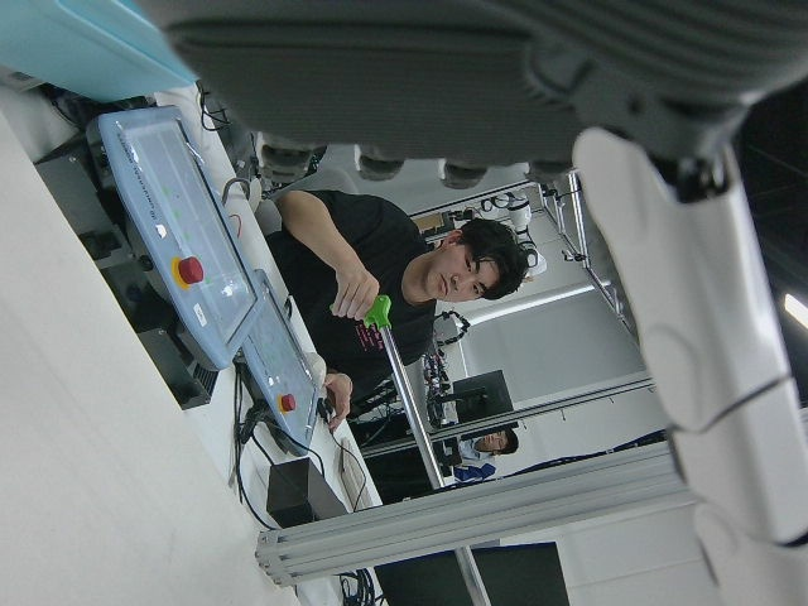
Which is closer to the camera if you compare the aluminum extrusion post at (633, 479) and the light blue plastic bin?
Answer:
the light blue plastic bin
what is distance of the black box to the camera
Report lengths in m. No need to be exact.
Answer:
0.87 m
